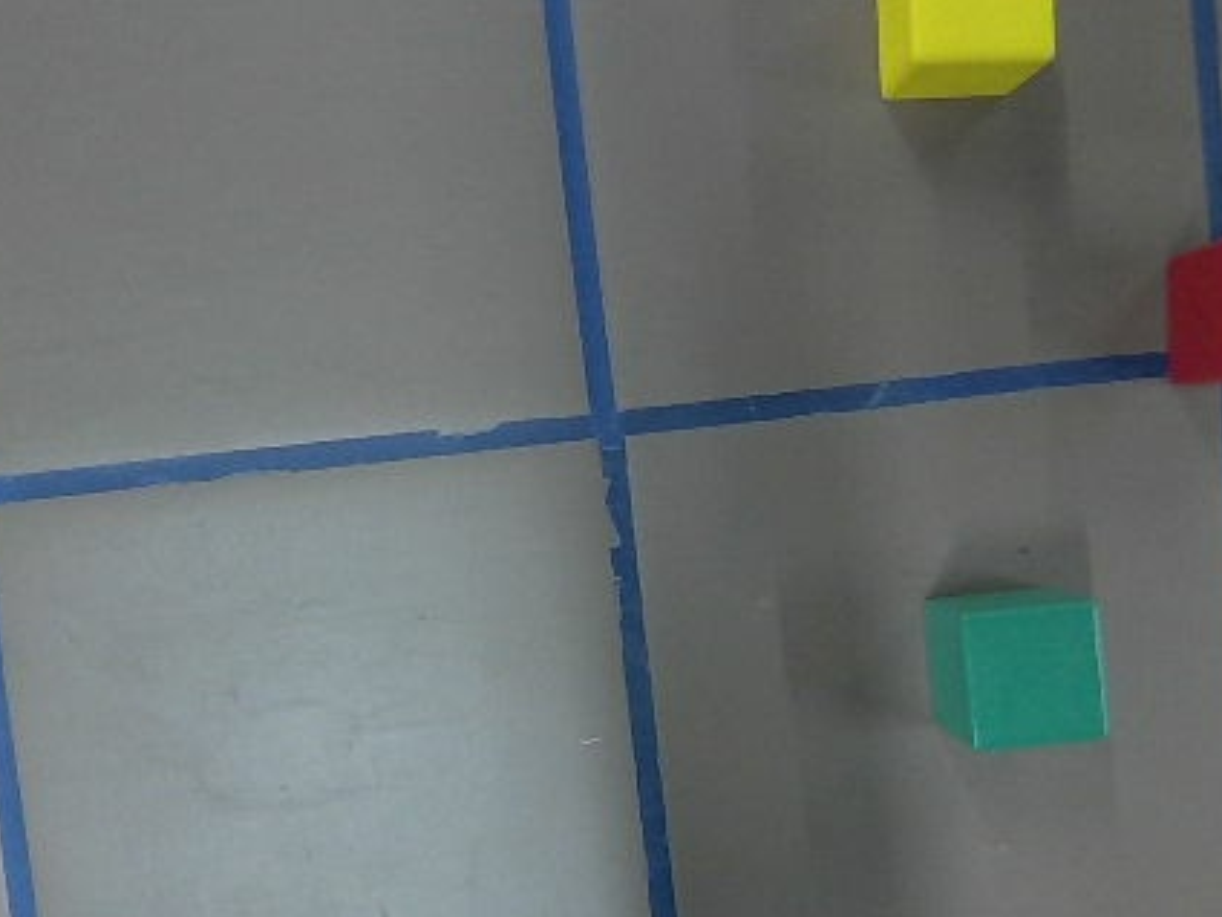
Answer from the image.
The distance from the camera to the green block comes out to 46.2 centimeters.
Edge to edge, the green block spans 6.1 centimeters.
